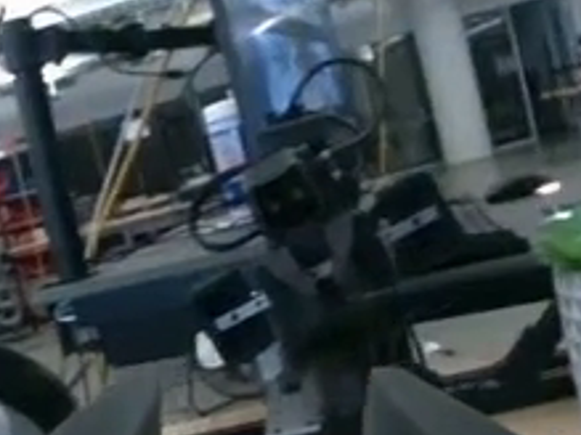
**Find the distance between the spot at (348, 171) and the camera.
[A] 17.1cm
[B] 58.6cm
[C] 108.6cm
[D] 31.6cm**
[B]

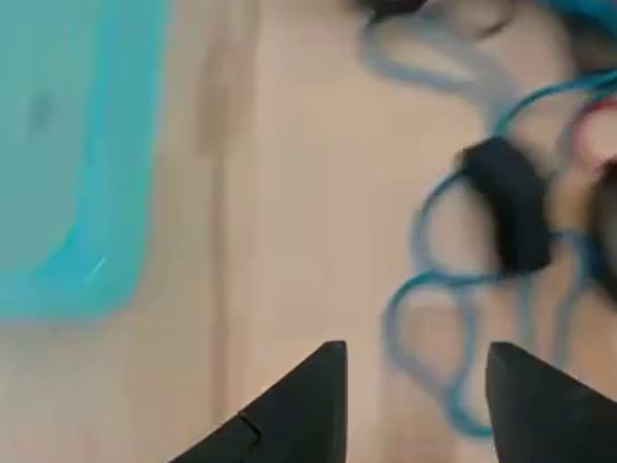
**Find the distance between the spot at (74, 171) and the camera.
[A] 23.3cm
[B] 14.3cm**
[A]

